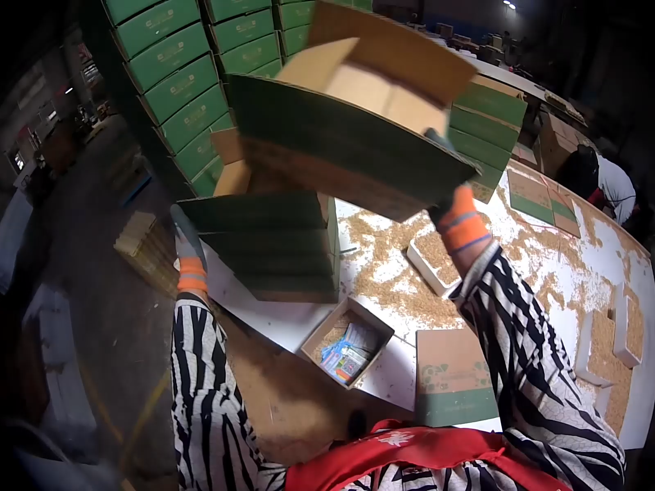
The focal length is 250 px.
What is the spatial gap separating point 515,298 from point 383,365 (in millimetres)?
460

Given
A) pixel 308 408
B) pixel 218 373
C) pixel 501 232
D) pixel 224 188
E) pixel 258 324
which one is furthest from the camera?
pixel 308 408

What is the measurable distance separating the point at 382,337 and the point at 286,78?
55.4 cm

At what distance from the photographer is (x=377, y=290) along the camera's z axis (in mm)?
731

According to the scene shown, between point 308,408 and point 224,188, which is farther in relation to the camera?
point 308,408

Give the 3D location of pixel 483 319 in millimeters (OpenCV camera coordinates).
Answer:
(194, 92, 263)

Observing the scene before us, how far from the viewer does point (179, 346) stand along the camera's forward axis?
0.979 ft

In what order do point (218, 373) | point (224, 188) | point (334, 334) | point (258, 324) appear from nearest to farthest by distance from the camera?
point (218, 373), point (224, 188), point (334, 334), point (258, 324)

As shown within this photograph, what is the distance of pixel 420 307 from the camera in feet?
2.261

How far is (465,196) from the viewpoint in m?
0.274

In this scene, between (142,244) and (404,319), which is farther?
(142,244)

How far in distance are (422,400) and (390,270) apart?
408 millimetres

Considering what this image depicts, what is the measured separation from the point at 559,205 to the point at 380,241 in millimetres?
1036

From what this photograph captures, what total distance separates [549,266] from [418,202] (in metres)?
0.893

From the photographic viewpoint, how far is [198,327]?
0.324 metres

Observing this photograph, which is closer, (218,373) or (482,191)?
(218,373)

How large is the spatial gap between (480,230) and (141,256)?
5.725ft

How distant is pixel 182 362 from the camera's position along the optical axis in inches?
11.17

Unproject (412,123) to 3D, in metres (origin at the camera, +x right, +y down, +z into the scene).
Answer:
(0.110, -0.162, 0.292)

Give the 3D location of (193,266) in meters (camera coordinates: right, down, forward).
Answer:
(-0.221, 0.033, 0.374)

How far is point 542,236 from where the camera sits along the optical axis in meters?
0.791

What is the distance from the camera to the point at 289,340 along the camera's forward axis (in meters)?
0.670

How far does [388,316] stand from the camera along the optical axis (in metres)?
0.686
